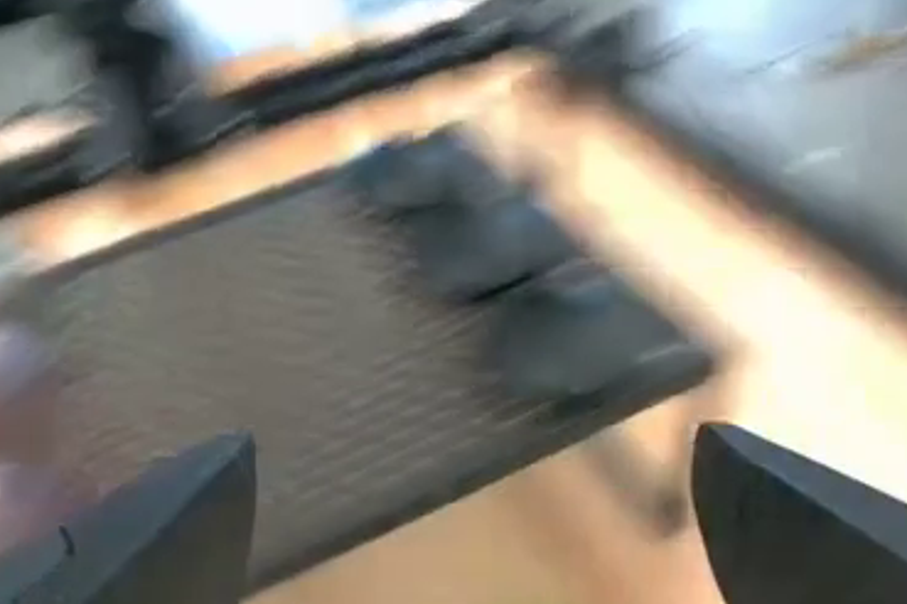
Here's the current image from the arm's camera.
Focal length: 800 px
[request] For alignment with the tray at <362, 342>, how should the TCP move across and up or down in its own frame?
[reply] left by 0.030 m, down by 0.070 m
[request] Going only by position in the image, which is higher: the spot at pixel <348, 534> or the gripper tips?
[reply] the gripper tips
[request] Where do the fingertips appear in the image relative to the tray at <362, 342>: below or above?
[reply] below
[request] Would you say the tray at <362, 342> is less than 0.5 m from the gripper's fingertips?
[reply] yes
